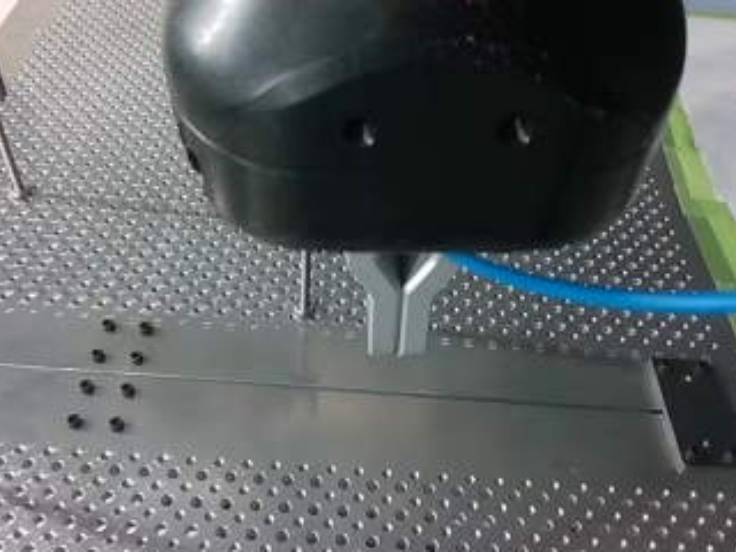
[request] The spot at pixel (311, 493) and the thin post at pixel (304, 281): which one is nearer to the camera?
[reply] The spot at pixel (311, 493) is nearer.
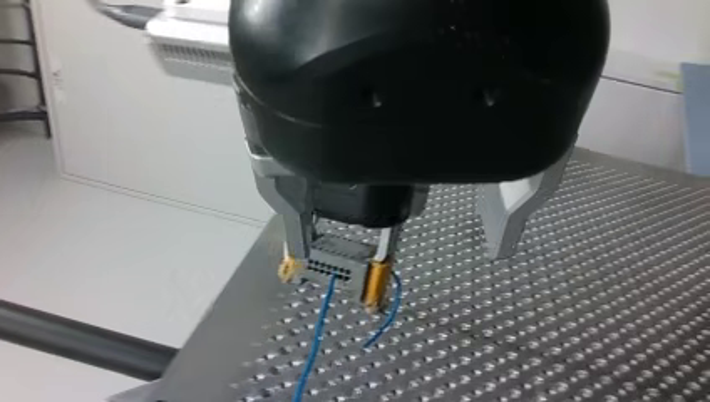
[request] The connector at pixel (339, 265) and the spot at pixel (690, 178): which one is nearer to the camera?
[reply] The connector at pixel (339, 265) is nearer.
